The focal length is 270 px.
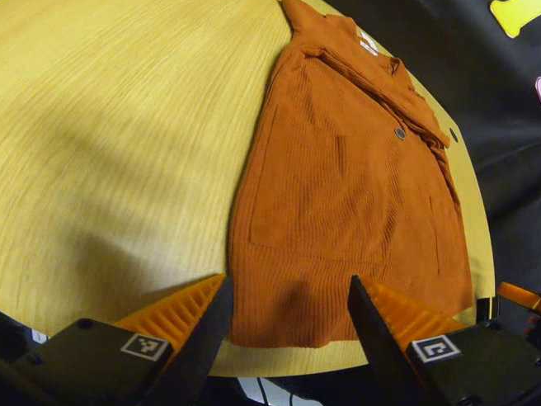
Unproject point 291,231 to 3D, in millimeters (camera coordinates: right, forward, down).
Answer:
(15, 185, 23)

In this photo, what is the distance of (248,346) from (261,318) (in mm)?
24

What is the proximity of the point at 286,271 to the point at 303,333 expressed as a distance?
0.172ft

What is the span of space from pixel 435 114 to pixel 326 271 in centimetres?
70.4

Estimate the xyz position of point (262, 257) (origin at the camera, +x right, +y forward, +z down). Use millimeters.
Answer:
(-6, 167, 40)

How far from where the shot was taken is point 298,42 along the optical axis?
0.274 metres

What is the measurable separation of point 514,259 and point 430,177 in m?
1.175

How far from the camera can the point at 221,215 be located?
169 millimetres

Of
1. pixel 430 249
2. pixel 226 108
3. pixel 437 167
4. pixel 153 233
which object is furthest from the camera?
pixel 437 167

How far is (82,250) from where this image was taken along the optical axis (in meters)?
0.112

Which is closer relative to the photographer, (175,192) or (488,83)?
(175,192)

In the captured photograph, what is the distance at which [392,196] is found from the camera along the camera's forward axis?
10.86 inches

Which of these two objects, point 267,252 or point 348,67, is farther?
point 348,67

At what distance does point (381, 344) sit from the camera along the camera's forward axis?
89 millimetres

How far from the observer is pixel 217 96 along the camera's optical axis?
7.70 inches

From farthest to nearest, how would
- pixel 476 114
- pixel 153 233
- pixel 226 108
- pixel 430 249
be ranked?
pixel 476 114 > pixel 430 249 > pixel 226 108 > pixel 153 233

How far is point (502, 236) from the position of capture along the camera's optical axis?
865 millimetres

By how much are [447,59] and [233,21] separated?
0.621 metres

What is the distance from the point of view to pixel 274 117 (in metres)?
0.212

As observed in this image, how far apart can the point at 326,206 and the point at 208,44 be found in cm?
20.6

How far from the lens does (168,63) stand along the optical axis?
0.175 metres

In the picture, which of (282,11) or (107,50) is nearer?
(107,50)

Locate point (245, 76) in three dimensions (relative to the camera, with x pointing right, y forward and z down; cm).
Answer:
(-2.7, 22.1, -13.4)
